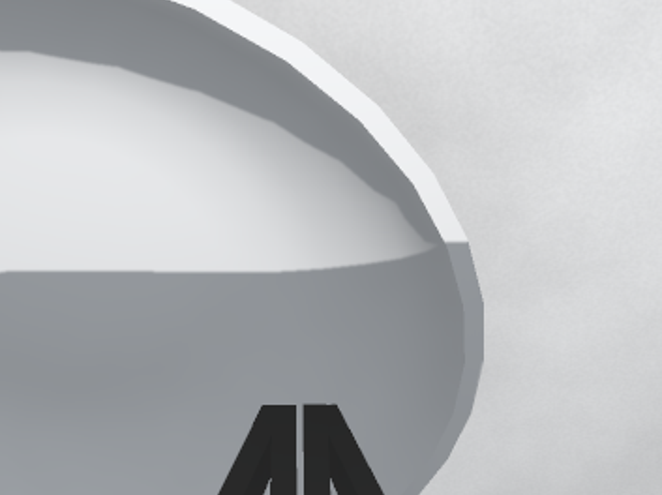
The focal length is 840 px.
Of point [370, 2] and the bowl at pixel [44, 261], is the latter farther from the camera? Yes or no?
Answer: Yes.
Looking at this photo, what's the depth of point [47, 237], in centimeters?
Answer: 14.7 cm.
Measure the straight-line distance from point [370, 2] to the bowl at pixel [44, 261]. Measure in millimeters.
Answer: 73 mm.
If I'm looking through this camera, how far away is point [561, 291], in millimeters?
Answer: 166 mm.
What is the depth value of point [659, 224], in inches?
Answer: 6.2 in.
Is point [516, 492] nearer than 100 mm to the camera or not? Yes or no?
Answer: No.
